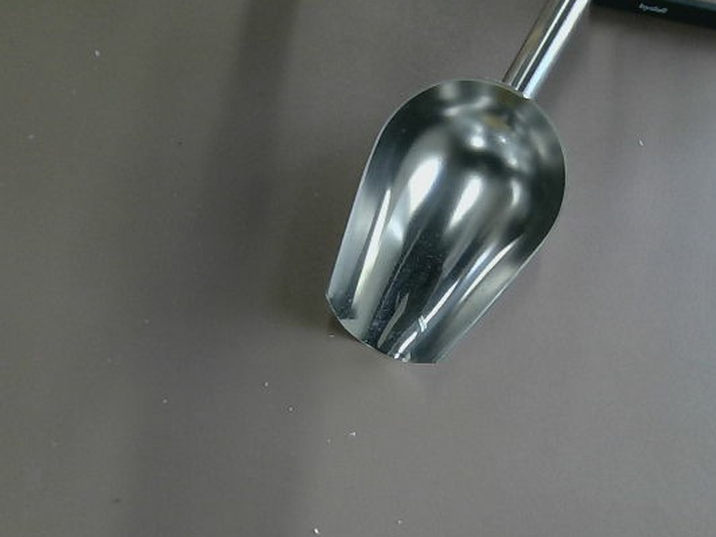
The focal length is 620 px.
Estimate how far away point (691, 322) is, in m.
0.350
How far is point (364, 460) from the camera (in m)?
0.339
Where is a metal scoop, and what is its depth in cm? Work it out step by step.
Pixel: (451, 224)
Edge pixels: (377, 138), (562, 200)
Size in the image = √((562 - 377)² + (200 - 138)²) = 195 px
Real size ≈ 9.5 cm
Distance from the camera = focal length · real size / size in the image = 620 · 9.5 / 195 = 30.2 cm
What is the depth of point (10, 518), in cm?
32.7
